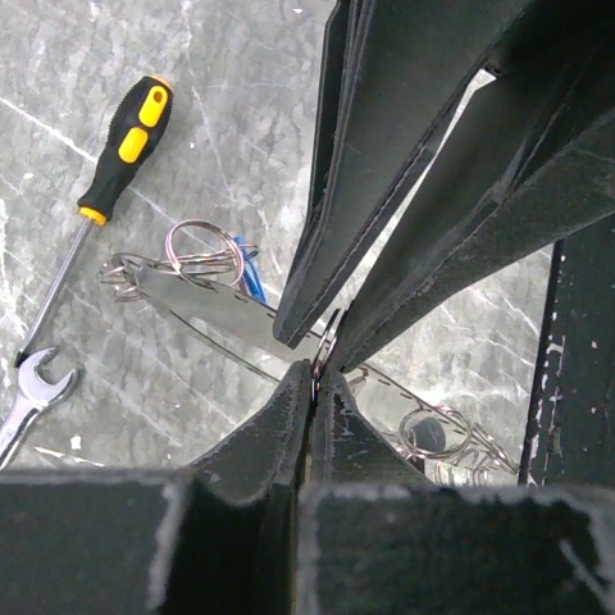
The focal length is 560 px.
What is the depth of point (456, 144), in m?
0.115
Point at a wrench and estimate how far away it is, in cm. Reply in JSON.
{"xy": [40, 393], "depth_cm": 31.8}
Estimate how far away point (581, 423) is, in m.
0.333
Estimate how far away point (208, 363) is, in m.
0.333
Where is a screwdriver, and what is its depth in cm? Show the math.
Location: (139, 122)
Endpoints: (17, 367), (161, 79)
Span in pixels = sqrt((161 - 17)^2 + (367 - 79)^2) = 322 px
True span: about 19.9 cm
Depth = focal length * true span / span in pixels = 560 * 19.9 / 322 = 34.6 cm
